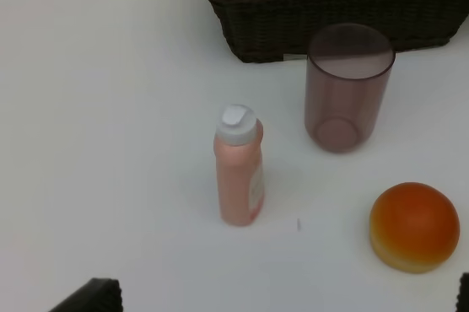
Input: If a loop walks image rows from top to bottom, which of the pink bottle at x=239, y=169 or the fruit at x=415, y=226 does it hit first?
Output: The pink bottle.
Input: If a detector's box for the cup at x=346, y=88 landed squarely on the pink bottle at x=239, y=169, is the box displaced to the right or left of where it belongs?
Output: Left.
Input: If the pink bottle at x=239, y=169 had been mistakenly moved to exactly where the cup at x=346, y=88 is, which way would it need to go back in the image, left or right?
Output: Left.
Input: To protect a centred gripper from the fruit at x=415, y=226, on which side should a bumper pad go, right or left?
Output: Right.
